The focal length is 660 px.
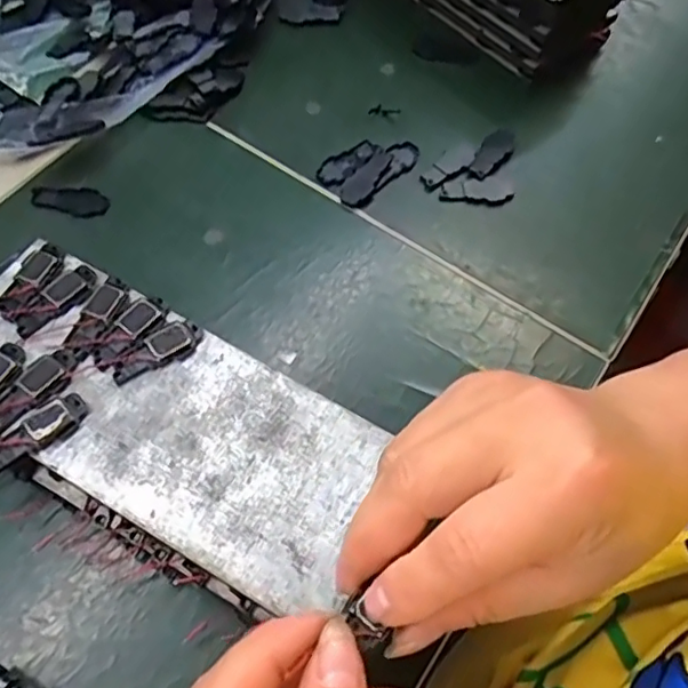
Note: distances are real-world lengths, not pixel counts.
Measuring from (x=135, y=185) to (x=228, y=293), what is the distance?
83 millimetres

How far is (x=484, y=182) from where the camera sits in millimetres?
359

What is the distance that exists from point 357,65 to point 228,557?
304 mm

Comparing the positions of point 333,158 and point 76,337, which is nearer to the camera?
point 76,337

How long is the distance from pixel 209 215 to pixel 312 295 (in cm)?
7.2

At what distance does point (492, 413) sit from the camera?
0.198 m

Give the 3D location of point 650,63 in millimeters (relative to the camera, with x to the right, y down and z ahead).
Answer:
(197, -180, 427)

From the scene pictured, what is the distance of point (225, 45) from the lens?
1.295 feet

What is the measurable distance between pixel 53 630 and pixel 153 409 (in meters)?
0.089

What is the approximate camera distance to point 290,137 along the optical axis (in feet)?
1.229

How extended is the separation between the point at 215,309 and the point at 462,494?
0.170m

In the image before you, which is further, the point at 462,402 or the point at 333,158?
the point at 333,158

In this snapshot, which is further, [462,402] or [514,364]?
[514,364]

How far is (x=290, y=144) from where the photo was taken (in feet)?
1.218

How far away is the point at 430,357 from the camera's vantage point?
0.311 meters

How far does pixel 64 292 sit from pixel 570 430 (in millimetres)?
211

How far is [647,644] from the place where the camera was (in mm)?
288

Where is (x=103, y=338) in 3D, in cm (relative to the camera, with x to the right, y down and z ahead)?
(-9.9, -0.2, 27.4)

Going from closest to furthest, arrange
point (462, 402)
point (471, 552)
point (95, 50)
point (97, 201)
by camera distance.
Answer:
1. point (471, 552)
2. point (462, 402)
3. point (97, 201)
4. point (95, 50)

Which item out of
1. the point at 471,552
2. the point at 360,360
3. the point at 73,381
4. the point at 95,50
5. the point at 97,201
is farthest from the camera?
the point at 95,50

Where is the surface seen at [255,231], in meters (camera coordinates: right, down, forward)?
(-0.046, -0.058, 0.343)

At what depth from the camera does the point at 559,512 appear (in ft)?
0.576

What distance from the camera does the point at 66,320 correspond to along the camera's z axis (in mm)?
280
